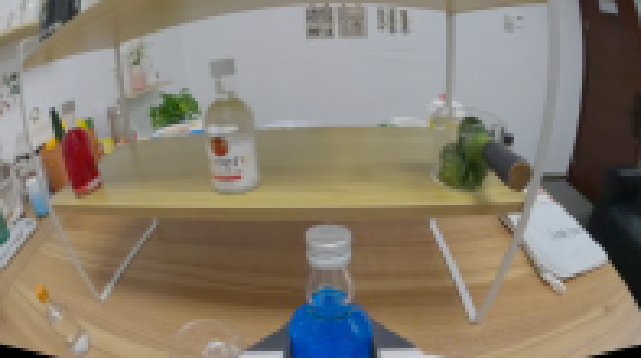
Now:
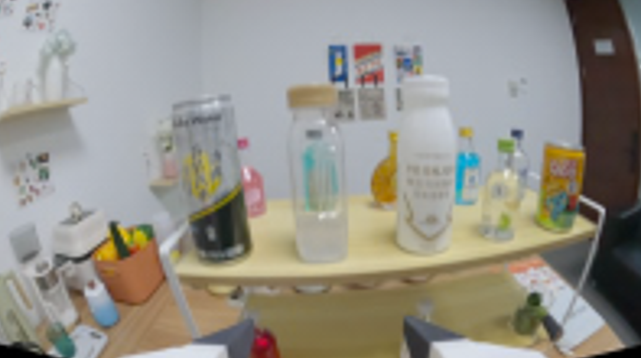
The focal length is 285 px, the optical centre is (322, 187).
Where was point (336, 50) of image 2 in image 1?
out of view
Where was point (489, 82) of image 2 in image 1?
[482, 13]
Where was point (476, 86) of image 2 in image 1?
[468, 14]
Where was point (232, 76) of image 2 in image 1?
hidden
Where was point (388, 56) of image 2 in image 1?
out of view
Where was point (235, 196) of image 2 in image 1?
out of view
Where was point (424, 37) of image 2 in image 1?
out of view
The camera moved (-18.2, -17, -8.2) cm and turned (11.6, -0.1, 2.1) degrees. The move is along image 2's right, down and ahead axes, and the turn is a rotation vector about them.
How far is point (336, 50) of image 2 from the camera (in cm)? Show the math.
Same point in image 1: out of view, so can't triangulate
Depth ≈ 185.6 cm
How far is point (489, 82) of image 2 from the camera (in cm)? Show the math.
Same point in image 1: (482, 13)
Lens distortion: too large to triangulate
Depth ≈ 188.2 cm
